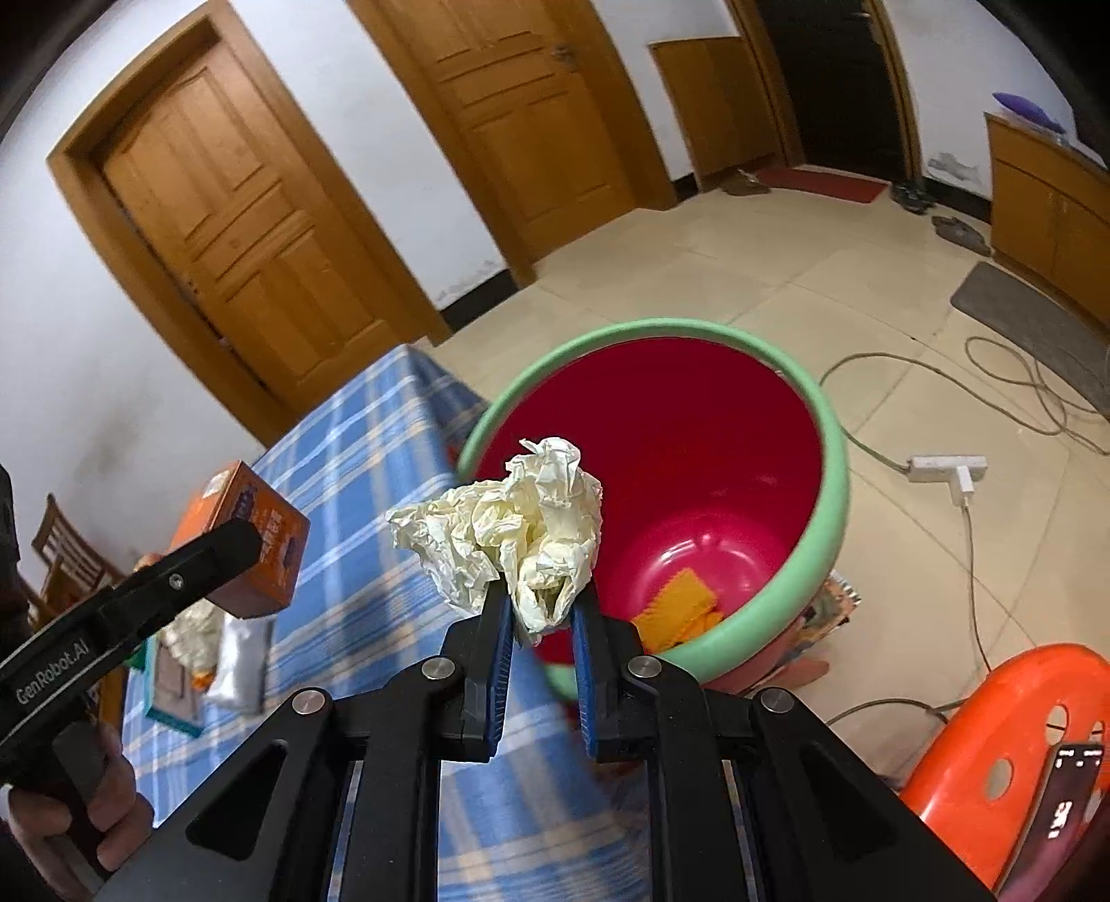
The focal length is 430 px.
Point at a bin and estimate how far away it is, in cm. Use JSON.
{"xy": [825, 486], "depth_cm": 15.1}
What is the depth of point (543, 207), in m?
1.77
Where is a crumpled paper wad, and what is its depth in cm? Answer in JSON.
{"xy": [513, 527], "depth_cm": 10.7}
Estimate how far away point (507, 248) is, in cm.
163.7
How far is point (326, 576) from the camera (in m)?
0.24
